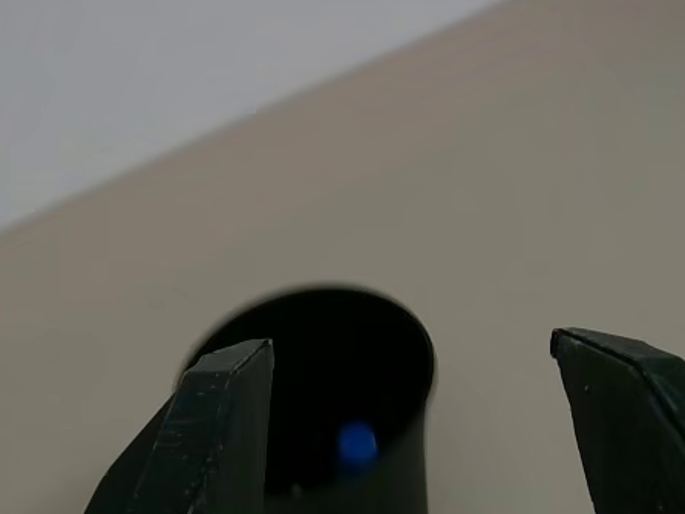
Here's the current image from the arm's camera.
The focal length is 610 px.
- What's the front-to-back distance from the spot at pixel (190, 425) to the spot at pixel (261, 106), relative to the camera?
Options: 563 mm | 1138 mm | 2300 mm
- 563 mm
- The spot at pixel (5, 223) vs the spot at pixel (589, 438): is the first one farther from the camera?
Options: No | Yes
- Yes
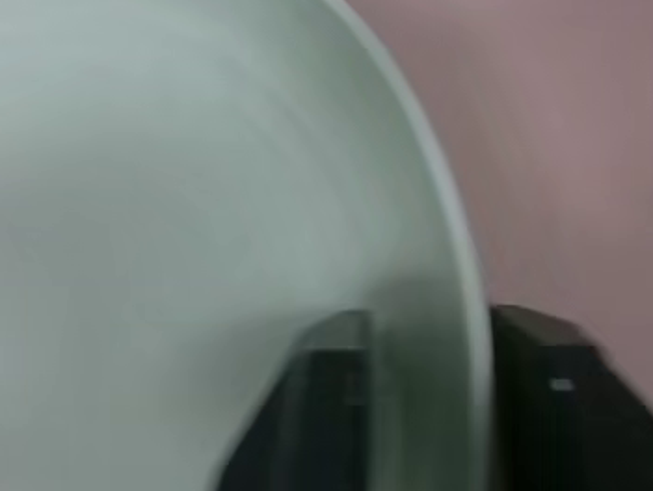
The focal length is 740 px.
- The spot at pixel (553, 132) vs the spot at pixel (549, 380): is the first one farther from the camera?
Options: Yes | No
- Yes
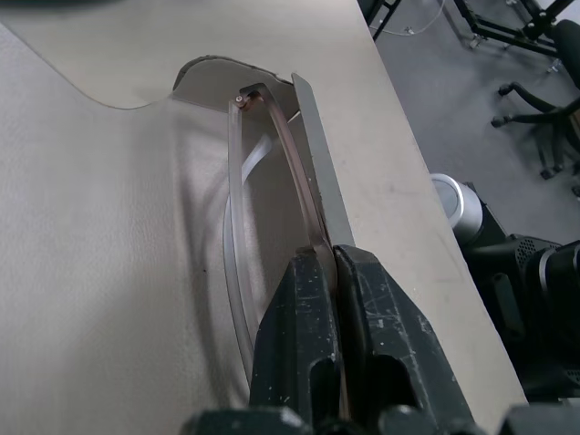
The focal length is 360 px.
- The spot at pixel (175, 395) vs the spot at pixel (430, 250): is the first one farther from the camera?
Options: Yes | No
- No
